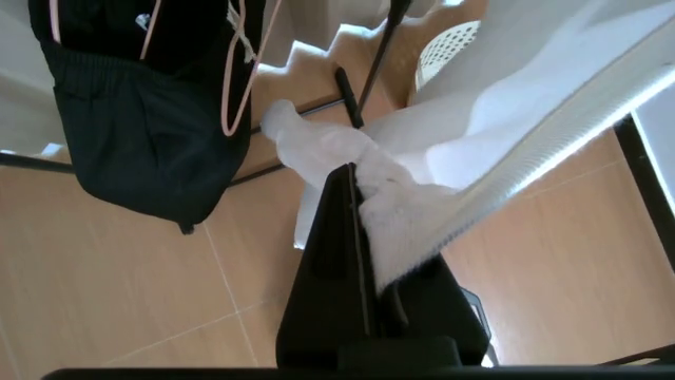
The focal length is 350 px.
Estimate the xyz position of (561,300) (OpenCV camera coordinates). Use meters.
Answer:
(0.892, 0.441, 1.339)

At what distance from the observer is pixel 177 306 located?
4.180 ft

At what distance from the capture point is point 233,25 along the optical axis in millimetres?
434

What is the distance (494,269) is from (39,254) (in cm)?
171.1

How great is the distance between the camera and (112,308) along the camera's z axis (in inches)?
49.86

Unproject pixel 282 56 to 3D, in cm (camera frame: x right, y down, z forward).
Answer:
(-18.3, -46.9, 124.7)

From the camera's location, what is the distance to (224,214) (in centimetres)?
131.1

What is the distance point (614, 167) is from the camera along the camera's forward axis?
1394 mm

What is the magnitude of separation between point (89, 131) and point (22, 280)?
1352mm

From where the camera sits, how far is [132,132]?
37.3 cm

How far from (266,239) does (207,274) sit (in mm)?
254

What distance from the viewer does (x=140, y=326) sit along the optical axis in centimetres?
126.4

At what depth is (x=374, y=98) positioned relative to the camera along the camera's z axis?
1.36 m

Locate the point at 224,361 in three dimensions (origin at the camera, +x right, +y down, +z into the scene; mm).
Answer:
(-399, 638, 1263)

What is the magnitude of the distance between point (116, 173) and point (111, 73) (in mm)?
111

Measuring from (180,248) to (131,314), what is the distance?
295 millimetres

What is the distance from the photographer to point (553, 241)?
1358 mm

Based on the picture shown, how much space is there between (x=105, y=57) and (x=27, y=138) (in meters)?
1.19
